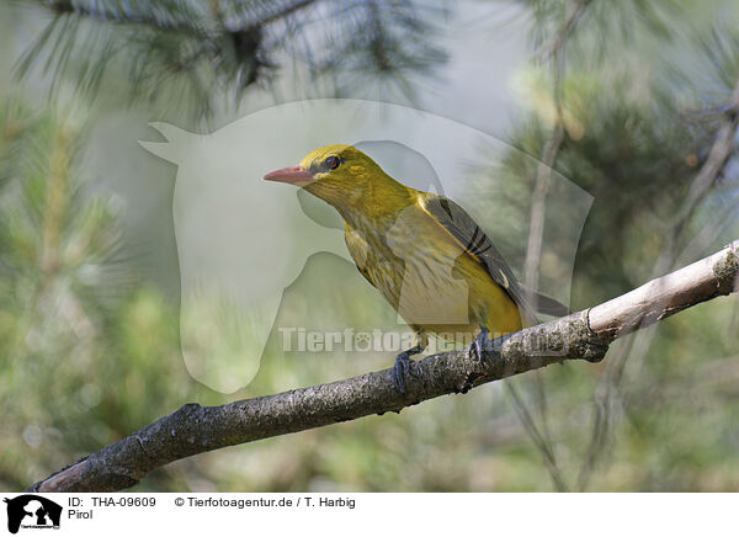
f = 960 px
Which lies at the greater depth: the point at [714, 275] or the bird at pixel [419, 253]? The bird at pixel [419, 253]
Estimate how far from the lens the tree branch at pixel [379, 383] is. 51.3 cm
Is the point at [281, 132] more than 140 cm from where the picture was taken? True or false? False
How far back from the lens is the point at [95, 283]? 63.8 cm
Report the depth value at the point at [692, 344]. 62.2 cm
